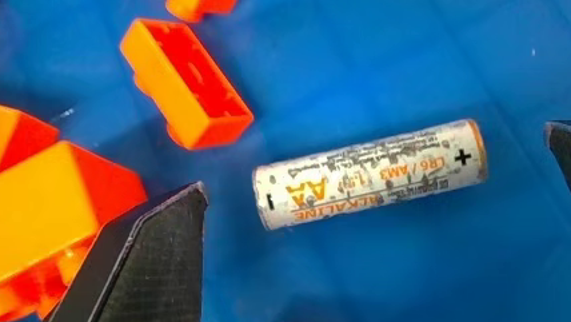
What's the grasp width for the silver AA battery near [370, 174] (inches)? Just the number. 0.5
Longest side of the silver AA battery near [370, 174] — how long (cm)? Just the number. 4.7
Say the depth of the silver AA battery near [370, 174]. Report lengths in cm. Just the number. 10.7
